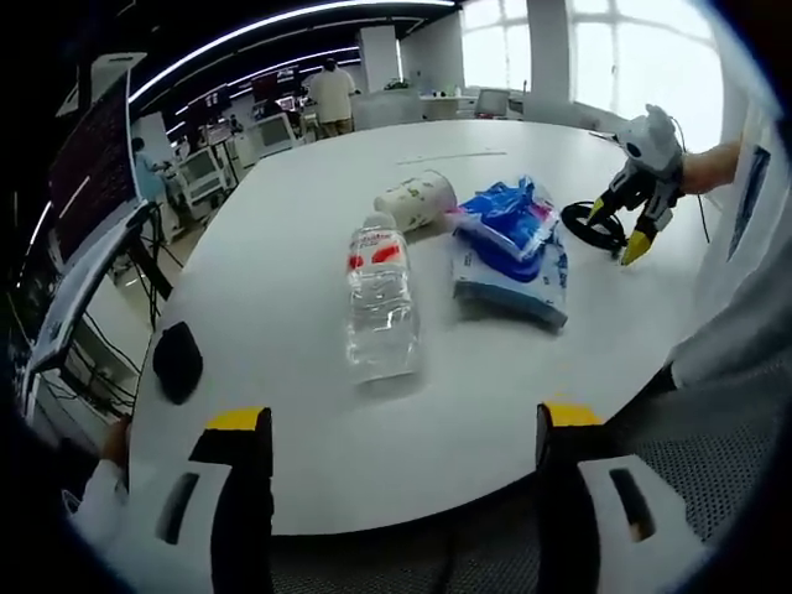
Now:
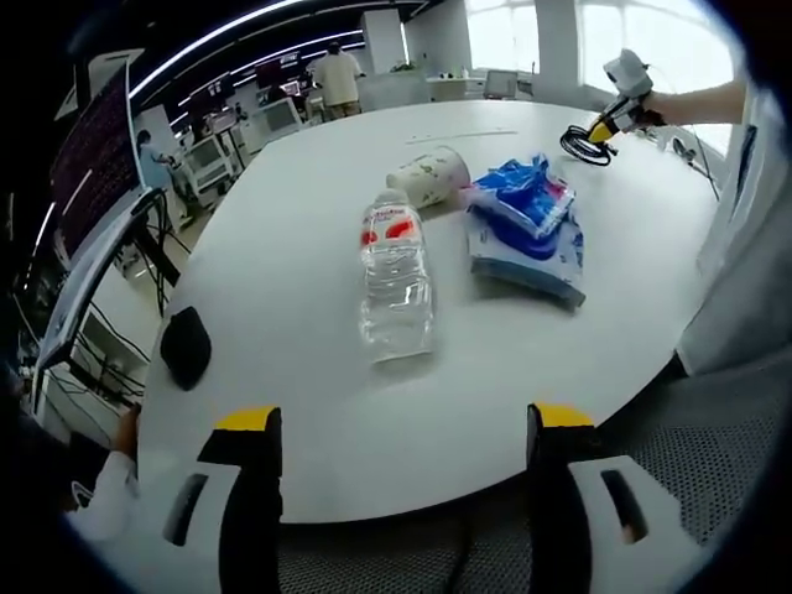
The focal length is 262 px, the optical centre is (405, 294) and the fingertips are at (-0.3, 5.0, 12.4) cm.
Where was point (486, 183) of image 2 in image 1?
[472, 207]
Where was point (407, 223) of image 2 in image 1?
[393, 248]
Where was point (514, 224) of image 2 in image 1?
[498, 247]
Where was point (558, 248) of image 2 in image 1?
[542, 270]
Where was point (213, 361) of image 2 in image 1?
[204, 378]
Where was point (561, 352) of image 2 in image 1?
[542, 371]
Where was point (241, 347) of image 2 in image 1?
[232, 364]
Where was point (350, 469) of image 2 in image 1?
[339, 483]
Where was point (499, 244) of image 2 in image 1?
[483, 267]
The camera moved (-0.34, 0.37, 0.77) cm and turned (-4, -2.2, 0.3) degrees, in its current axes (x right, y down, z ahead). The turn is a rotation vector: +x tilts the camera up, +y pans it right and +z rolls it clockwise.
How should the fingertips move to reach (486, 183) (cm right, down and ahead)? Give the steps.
Match in image 1: (472, 207)
Lens distortion: small
Without the rotation = (472, 207) rotated by (4, 2.2, -0.3) degrees = (484, 185)
Parallax in x = 484 - 486 = -2 px, too small to triangulate
Estimated depth ≈ 27.9 cm
Right of the camera ≈ 9.6 cm
Down from the camera ≈ -13.0 cm
From the fingertips = (right, down, depth) - fingertips = (9.6, -13.0, 27.9) - (-0.3, 5.0, 12.4) = (9.9, -18.0, 15.5) cm
Between the fingers? no
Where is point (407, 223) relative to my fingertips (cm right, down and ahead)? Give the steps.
Match in image 1: (393, 248)
Lens distortion: small
Without the rotation = (393, 248) rotated by (4, 2.2, -0.3) degrees = (403, 229)
Parallax in y = 229 - 223 = 6 px, too small to triangulate
Estimated depth ≈ 20.1 cm
Right of the camera ≈ 0.2 cm
Down from the camera ≈ -5.6 cm
From the fingertips = (right, down, depth) - fingertips = (0.2, -5.6, 20.1) - (-0.3, 5.0, 12.4) = (0.5, -10.6, 7.7) cm
Between the fingers? no
